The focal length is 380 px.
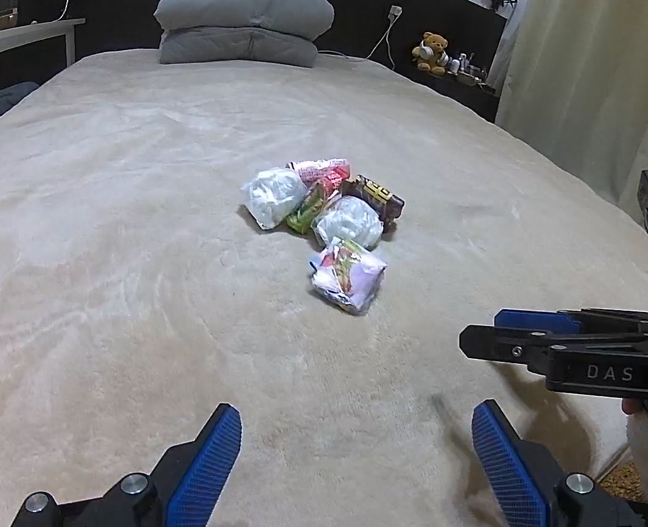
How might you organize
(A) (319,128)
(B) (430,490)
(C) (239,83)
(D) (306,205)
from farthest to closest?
(C) (239,83)
(A) (319,128)
(D) (306,205)
(B) (430,490)

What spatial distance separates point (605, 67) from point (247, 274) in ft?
6.029

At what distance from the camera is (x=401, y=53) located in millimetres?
1864

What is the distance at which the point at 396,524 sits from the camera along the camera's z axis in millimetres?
164

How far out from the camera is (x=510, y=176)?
0.614 m

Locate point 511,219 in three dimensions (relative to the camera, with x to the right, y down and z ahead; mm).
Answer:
(246, -65, 455)

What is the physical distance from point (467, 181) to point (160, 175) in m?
0.421

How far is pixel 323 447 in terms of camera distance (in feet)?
0.612

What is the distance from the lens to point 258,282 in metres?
0.268

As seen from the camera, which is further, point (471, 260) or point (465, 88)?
point (465, 88)

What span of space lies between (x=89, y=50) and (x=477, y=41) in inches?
85.35

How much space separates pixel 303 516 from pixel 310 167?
313 mm

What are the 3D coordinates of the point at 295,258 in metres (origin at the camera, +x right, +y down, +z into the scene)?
(-0.023, -0.005, 0.300)

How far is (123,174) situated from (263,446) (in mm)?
337

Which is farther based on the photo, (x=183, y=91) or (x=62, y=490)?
(x=183, y=91)

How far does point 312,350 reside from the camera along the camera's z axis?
22.7 cm

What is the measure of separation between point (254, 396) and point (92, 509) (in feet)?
0.452

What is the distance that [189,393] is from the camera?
186mm

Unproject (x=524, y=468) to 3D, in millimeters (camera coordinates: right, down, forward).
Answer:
(49, 49, 72)

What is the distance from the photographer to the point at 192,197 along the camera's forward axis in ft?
1.143

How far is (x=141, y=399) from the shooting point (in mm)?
173

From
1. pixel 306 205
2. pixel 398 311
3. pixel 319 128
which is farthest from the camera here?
pixel 319 128

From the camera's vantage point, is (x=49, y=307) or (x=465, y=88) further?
(x=465, y=88)
